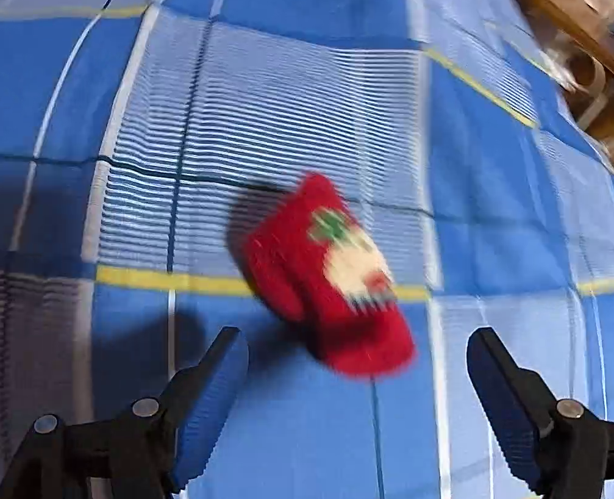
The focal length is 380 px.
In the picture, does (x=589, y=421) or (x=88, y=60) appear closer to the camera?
(x=589, y=421)

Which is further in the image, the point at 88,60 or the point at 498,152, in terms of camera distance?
the point at 498,152

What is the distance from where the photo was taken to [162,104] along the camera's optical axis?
0.546ft

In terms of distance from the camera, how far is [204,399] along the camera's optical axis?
0.084m

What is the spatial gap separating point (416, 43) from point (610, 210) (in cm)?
33.8

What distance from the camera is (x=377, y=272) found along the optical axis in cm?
15.2

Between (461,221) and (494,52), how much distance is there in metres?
0.189

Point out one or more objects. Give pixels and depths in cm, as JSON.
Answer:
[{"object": "red knitted sock", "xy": [328, 277], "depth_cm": 14.8}, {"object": "bed", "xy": [304, 61], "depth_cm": 20.8}]

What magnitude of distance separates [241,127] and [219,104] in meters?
0.017

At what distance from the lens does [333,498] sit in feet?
0.495

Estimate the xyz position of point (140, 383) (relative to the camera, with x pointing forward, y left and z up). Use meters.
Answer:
(0.135, 0.068, -0.054)

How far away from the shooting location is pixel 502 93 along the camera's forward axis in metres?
0.271

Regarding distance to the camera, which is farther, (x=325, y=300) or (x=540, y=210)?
(x=540, y=210)

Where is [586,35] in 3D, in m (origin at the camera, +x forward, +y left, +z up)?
(0.529, -0.575, 0.454)

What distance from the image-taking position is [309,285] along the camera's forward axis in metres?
0.151

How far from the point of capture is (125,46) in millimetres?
165

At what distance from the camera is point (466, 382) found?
19.7 cm

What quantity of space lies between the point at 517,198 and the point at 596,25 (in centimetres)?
87.8
